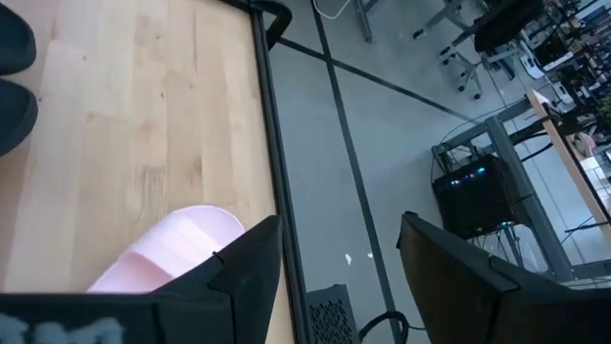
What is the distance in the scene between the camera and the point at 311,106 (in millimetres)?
2003

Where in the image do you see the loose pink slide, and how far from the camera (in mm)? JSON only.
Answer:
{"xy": [171, 252], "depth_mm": 341}

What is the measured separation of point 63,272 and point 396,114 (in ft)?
8.375

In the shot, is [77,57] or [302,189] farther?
[302,189]

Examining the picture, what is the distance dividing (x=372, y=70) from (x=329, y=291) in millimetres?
2271

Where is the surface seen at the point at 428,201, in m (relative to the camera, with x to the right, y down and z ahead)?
(0.902, 0.216, 2.300)

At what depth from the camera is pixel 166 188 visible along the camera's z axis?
1.336ft

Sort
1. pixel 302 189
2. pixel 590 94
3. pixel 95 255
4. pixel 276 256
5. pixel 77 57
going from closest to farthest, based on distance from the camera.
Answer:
pixel 276 256 < pixel 95 255 < pixel 77 57 < pixel 302 189 < pixel 590 94

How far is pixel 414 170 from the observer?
7.810 ft

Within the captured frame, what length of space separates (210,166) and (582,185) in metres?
2.236

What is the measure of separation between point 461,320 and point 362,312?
162.8 cm

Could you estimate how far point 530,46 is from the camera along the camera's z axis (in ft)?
11.142

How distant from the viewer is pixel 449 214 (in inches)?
89.81

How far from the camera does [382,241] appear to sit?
183.6cm

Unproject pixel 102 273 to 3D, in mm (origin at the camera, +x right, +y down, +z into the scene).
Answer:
(-212, 106, 327)

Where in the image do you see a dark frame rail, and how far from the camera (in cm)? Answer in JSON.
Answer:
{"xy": [273, 122], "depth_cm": 54.5}

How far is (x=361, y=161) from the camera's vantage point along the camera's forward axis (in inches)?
81.11

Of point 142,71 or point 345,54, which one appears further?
point 345,54

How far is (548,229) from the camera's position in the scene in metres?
1.955
